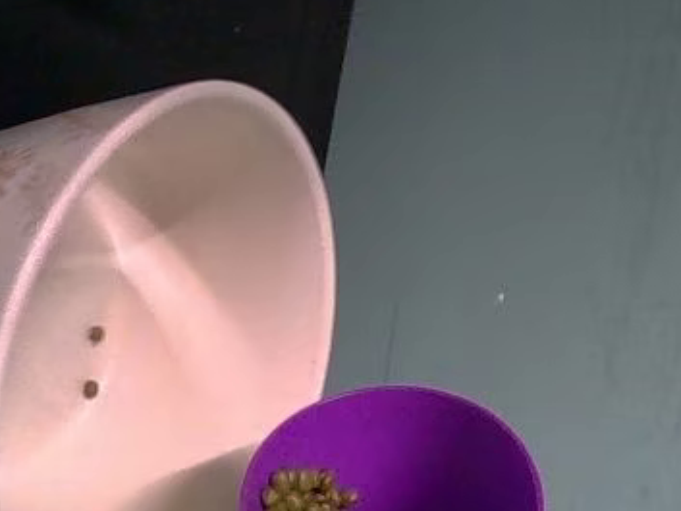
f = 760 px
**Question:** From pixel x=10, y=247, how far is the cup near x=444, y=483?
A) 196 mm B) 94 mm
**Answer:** B) 94 mm

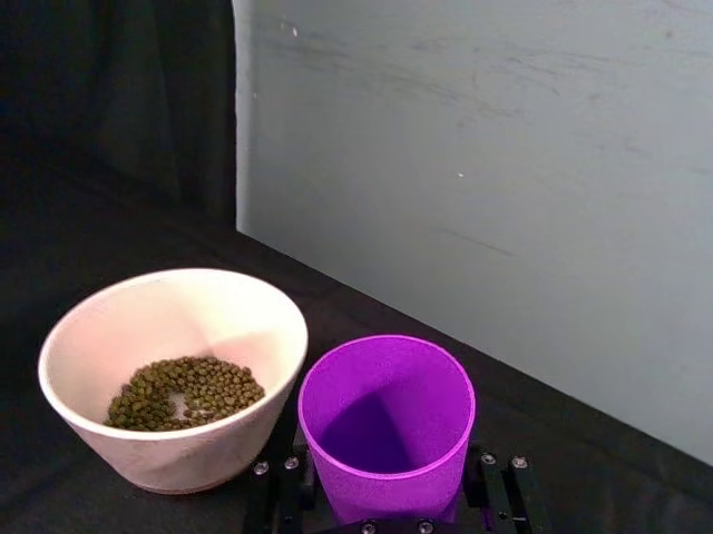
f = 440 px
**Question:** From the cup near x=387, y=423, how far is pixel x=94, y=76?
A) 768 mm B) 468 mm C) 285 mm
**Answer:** A) 768 mm

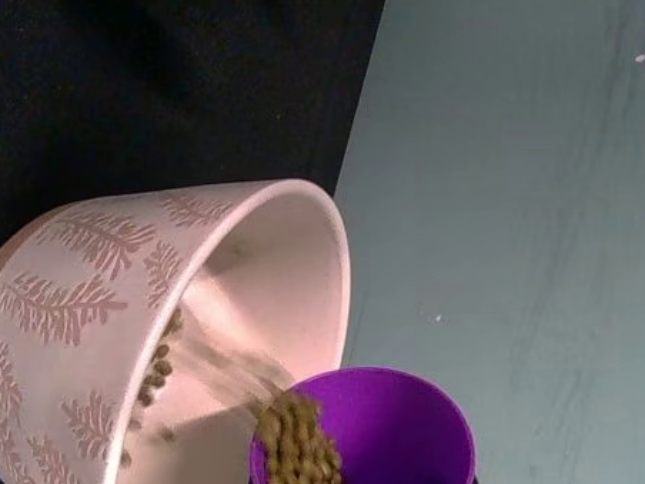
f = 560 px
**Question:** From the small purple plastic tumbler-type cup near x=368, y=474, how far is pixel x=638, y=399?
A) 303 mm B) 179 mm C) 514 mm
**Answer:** C) 514 mm

